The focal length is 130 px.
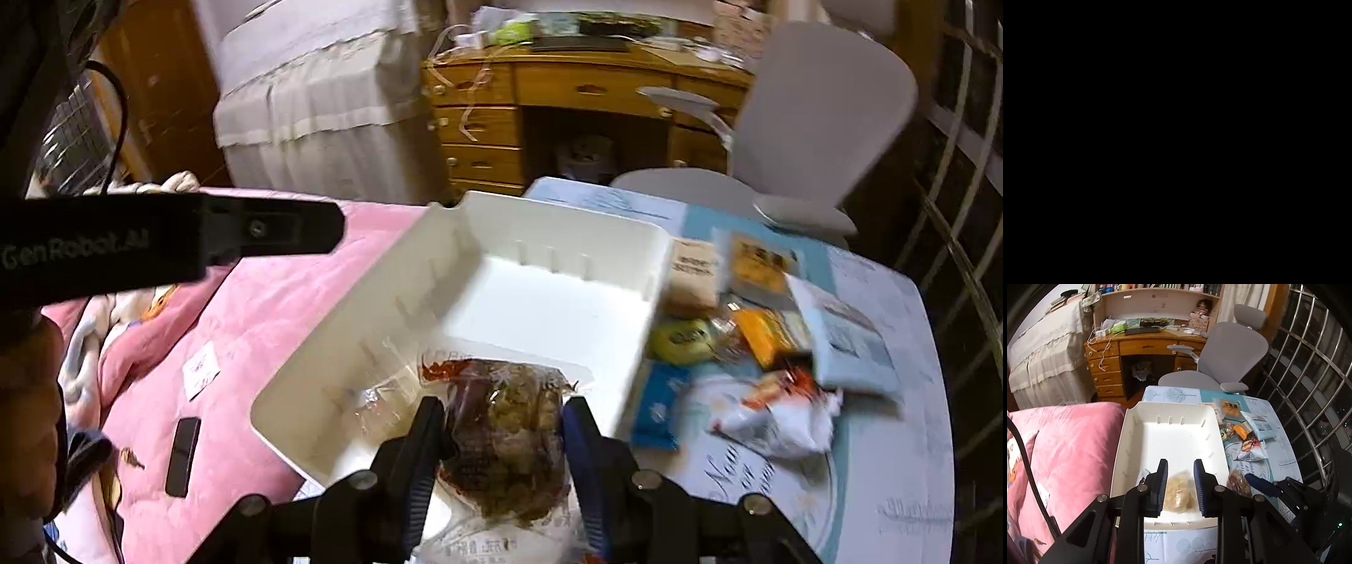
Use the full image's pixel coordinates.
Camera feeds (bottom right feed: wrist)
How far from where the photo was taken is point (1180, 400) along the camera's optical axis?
1.681 ft

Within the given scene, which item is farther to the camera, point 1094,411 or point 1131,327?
point 1131,327

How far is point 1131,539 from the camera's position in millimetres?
41

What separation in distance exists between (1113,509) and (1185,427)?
37.9 centimetres

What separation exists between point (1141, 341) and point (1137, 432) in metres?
0.874

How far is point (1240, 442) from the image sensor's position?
42.8 centimetres

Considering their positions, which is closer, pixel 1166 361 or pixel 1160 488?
pixel 1160 488

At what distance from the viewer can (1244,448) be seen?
14.65 inches

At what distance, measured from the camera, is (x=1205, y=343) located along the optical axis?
0.868m

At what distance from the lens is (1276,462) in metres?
0.397

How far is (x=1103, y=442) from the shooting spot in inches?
19.82

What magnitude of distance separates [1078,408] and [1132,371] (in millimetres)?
952

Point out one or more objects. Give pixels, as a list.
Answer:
- pale pastry (1179,494)

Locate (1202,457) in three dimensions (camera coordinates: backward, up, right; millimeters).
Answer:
(-376, -79, 68)

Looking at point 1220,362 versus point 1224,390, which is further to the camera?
point 1220,362

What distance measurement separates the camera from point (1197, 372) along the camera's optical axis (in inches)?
40.50

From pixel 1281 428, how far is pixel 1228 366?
0.524 metres

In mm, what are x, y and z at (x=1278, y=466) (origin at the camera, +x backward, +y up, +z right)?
(-387, -138, 379)
